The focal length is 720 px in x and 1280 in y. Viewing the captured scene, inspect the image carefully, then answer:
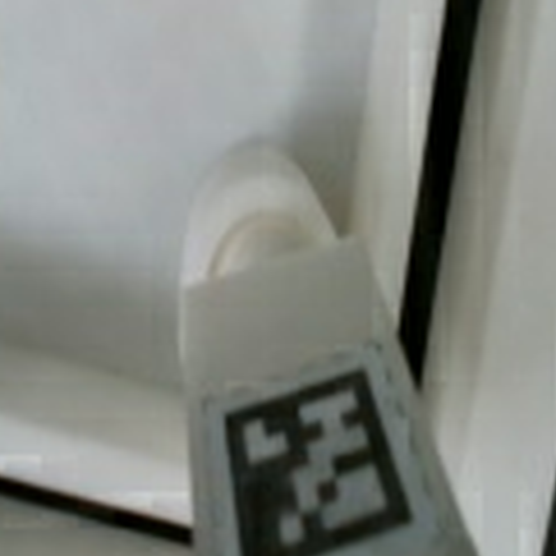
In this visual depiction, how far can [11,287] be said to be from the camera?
0.519 ft

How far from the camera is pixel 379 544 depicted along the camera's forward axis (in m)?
0.082

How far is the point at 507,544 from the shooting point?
15.2cm

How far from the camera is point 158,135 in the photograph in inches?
6.21

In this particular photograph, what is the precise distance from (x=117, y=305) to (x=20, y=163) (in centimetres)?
2.6

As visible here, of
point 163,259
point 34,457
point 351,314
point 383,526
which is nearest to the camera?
point 383,526

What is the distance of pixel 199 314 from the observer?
0.114m

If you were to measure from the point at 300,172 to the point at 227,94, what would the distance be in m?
0.019

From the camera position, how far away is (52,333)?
160 mm

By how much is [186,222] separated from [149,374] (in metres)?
0.021

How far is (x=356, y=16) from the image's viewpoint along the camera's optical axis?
0.159 meters

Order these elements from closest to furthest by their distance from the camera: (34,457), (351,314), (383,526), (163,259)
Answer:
(383,526), (351,314), (34,457), (163,259)

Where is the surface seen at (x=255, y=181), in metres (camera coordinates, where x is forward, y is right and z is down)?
(0.146, -0.005, -0.011)

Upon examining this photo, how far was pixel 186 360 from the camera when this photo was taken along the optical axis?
0.108m

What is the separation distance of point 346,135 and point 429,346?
3.3 centimetres

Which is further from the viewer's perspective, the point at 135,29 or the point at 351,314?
the point at 135,29

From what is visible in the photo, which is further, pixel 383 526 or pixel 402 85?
pixel 402 85

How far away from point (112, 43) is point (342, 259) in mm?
64

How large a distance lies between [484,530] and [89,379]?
0.085 m

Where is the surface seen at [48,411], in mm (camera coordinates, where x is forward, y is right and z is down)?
(139, -43, 14)

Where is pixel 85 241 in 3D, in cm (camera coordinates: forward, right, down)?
(15.9, -4.2, -0.4)

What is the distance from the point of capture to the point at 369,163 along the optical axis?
0.155 m

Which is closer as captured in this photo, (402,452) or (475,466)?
(402,452)
